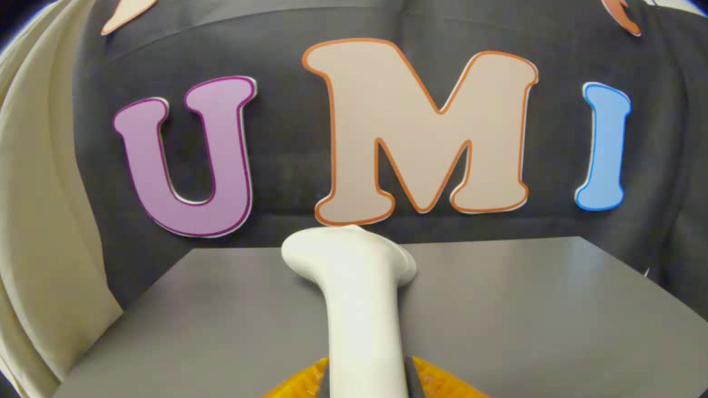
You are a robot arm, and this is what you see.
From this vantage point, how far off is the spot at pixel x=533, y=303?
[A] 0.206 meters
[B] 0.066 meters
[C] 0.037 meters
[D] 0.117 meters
A
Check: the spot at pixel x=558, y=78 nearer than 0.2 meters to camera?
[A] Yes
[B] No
B
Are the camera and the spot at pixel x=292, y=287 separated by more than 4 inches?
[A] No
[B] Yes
B
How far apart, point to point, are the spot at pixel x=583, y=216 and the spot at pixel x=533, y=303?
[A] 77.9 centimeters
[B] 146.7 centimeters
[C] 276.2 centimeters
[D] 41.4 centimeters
D
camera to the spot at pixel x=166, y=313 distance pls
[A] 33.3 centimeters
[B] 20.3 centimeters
B
